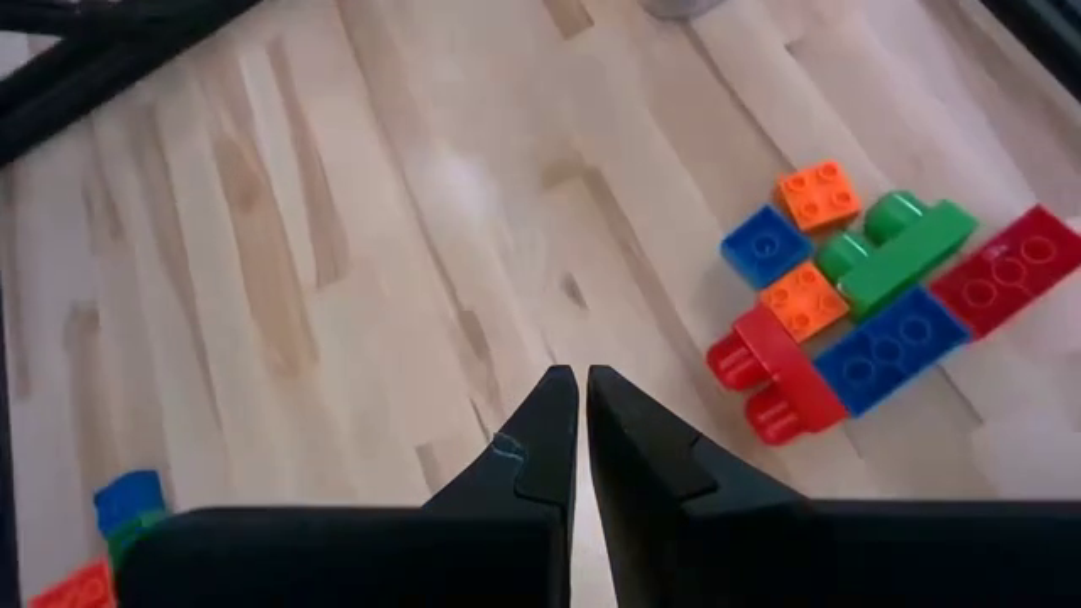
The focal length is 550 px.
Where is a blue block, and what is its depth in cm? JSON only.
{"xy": [914, 331], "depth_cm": 25.4}
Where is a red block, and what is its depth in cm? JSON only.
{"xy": [1031, 255], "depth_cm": 24.8}
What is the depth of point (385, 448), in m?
0.337
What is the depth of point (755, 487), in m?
0.062
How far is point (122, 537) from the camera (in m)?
0.347
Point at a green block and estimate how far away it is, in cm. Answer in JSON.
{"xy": [918, 233], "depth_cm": 25.5}
